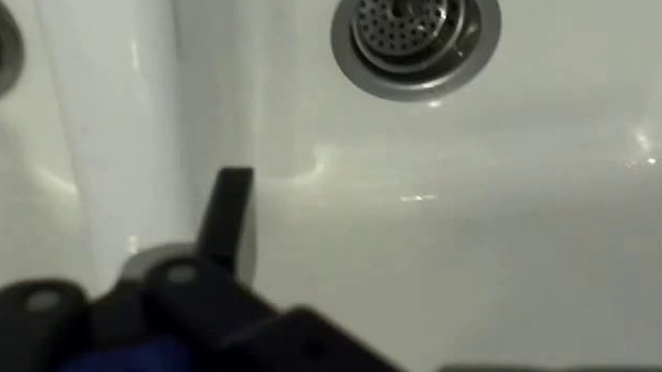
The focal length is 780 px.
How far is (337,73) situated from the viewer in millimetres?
537

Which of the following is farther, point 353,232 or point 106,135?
point 353,232

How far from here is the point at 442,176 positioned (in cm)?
59.2

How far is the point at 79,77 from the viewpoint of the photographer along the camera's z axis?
0.316 metres

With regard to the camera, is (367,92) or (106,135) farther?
(367,92)

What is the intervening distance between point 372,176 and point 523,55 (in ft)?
0.465

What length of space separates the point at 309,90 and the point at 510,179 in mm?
171

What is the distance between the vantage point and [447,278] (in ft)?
1.770

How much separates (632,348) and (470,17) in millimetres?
231

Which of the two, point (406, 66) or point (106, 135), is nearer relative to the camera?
point (106, 135)

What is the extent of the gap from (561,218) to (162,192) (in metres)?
0.329

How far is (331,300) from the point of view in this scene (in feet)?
1.729

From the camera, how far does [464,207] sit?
0.587 meters

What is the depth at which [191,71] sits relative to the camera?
357mm

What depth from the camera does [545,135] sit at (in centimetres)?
58.1

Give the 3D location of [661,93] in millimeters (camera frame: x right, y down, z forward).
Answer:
(236, -66, 556)

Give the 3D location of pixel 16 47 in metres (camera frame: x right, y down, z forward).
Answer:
(-0.213, -0.094, 0.518)

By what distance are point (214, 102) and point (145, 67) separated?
4.86 inches

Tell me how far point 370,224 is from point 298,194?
59mm

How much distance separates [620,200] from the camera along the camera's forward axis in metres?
0.583

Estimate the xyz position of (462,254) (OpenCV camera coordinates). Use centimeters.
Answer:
(9.2, 4.8, 55.5)
